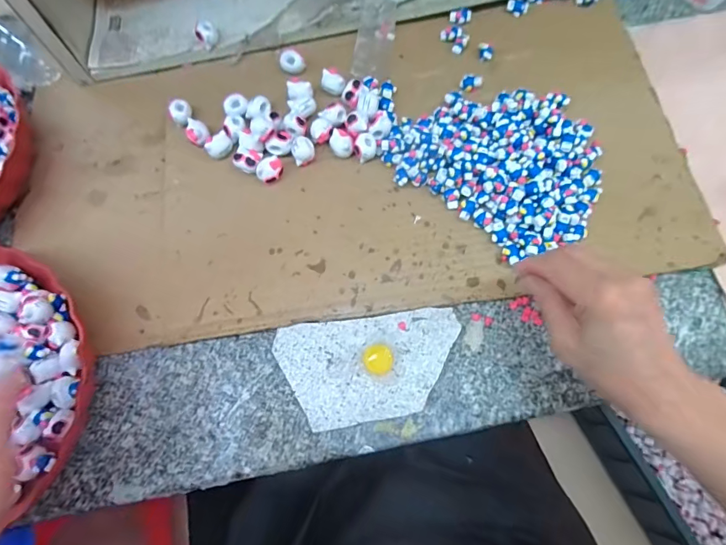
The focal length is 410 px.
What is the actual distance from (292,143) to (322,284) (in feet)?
0.46

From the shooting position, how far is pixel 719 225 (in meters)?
0.39

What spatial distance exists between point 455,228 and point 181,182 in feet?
0.93

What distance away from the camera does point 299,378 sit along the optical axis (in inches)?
13.90

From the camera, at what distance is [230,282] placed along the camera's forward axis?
0.38 metres

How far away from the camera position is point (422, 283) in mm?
373

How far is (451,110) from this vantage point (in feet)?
1.35

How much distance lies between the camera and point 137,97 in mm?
444

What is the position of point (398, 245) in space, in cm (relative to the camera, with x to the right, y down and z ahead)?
(3.3, -2.5, 38.4)

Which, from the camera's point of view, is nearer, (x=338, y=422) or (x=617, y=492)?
(x=338, y=422)

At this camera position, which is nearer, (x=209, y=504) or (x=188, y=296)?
(x=188, y=296)

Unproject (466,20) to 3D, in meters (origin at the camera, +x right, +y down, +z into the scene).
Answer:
(0.115, -0.282, 0.463)

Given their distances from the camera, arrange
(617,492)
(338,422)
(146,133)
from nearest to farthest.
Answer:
(338,422)
(146,133)
(617,492)

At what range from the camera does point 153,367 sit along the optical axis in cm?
37.0

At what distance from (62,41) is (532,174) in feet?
1.57

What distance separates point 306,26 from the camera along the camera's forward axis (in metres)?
0.45

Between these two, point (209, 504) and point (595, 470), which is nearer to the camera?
point (209, 504)

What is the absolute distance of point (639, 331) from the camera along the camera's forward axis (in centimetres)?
25.2

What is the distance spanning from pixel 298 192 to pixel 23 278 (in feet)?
0.83

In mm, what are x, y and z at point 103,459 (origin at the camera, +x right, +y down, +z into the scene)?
(-218, 157, 347)

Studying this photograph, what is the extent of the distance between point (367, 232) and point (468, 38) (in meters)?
0.25

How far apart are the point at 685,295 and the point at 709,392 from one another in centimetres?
15.1

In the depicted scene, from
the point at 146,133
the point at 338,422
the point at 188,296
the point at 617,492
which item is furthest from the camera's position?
the point at 617,492
